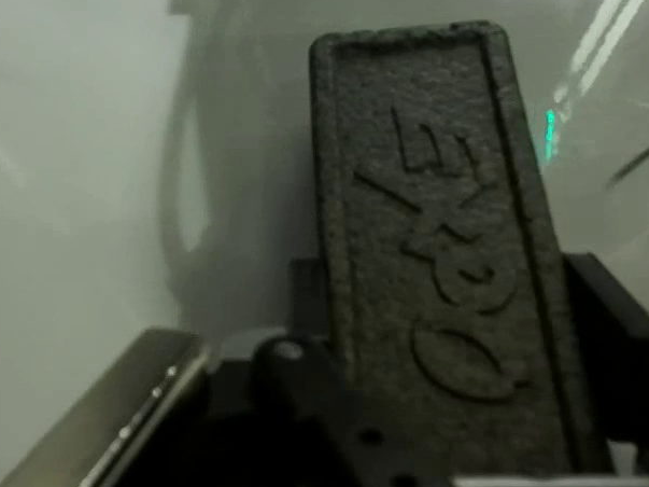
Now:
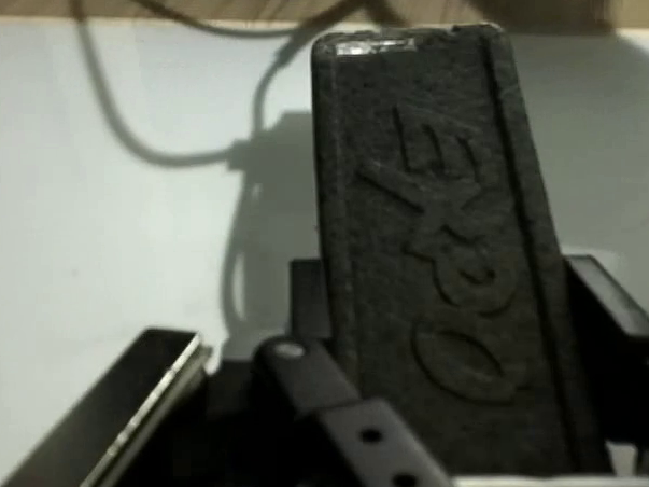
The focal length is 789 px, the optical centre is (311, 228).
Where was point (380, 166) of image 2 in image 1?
moved
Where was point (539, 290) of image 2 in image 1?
on the gripper
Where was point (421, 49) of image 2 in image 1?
moved
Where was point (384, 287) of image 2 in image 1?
moved
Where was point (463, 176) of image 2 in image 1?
moved
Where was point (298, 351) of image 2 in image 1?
on the gripper
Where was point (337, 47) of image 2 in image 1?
moved
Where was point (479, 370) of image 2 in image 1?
moved
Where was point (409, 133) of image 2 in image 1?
moved
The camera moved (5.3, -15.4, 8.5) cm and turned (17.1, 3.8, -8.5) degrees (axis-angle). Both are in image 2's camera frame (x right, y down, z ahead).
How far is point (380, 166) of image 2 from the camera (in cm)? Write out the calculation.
In image 1: it moved, so can't triangulate
Depth: about 16.9 cm
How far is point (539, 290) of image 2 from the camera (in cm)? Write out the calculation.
In image 1: it moves with the camera, so can't triangulate
Depth: about 15.3 cm
